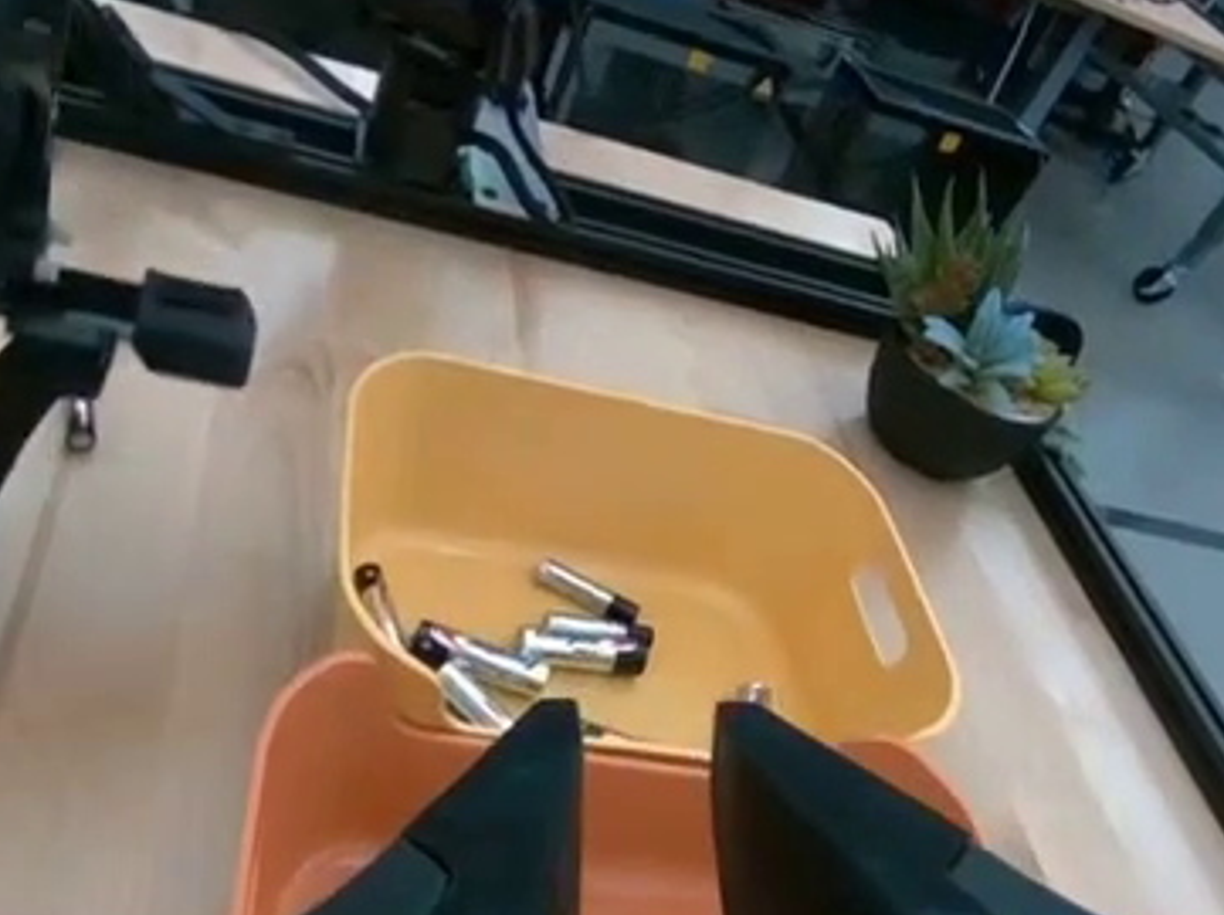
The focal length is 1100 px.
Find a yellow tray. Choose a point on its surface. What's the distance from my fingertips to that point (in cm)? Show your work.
Where the fingertips would meet: at (651, 734), depth ≈ 10.9 cm
Yellow tray: at (513, 469), depth ≈ 41.4 cm
Forward = object depth - fingertip depth = 41.4 - 10.9 = 30.5 cm
Right of the fingertips ≈ -2.2 cm
Down from the fingertips ≈ -4.8 cm
Total distance = sqrt(forward^2 + right^2 + down^2) = sqrt(30.5^2 + (-2.2)^2 + (-4.8)^2) = 31.0 cm
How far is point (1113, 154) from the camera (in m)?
3.960
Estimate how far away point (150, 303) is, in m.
0.294
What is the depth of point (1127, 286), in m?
3.332
